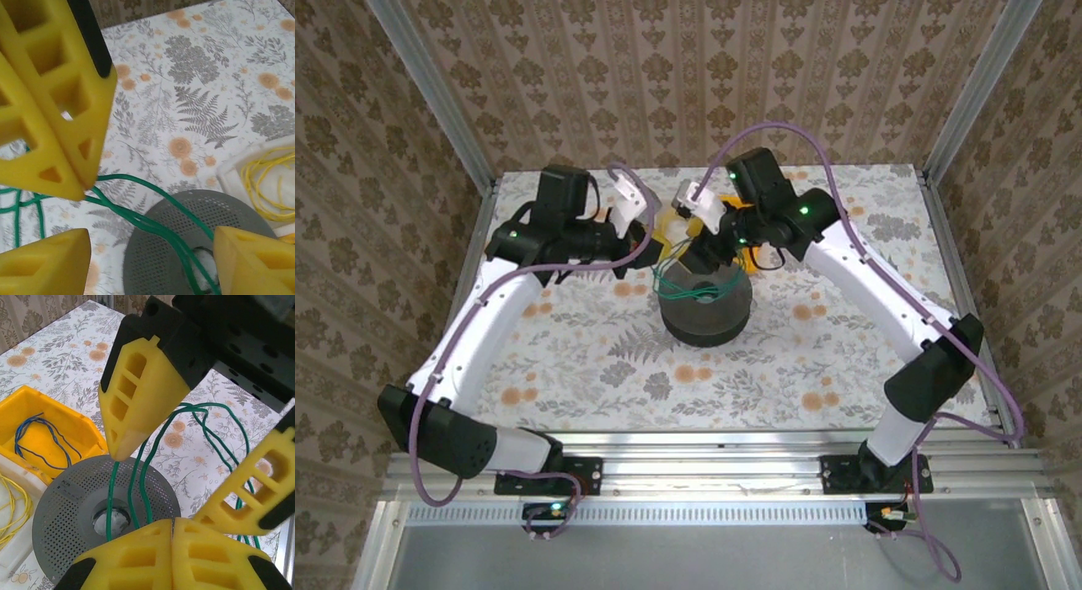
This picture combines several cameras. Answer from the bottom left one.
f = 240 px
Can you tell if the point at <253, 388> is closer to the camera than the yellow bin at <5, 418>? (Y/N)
Y
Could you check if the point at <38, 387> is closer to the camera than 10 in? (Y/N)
N
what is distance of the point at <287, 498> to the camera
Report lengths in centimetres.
It's about 8.4 cm away.
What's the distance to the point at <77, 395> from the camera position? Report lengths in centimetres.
Close to 53.8 cm.
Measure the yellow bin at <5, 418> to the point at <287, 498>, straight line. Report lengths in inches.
That's roughly 17.7 in.
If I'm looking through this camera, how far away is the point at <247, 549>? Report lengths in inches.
About 2.6 in from the camera.
